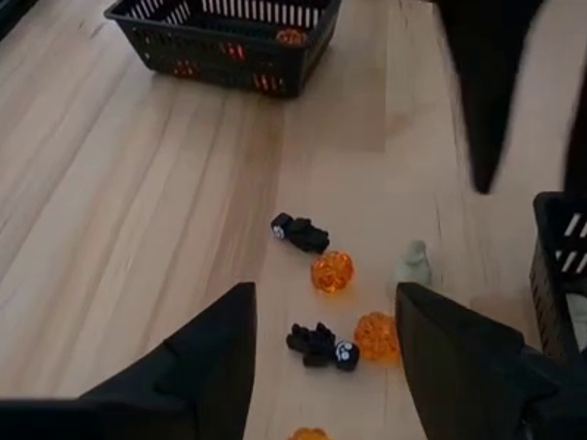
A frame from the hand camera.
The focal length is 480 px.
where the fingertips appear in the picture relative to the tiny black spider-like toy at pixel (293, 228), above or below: below
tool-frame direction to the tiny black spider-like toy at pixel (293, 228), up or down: down
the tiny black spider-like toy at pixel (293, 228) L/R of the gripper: left
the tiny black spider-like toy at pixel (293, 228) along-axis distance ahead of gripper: 0.150 meters
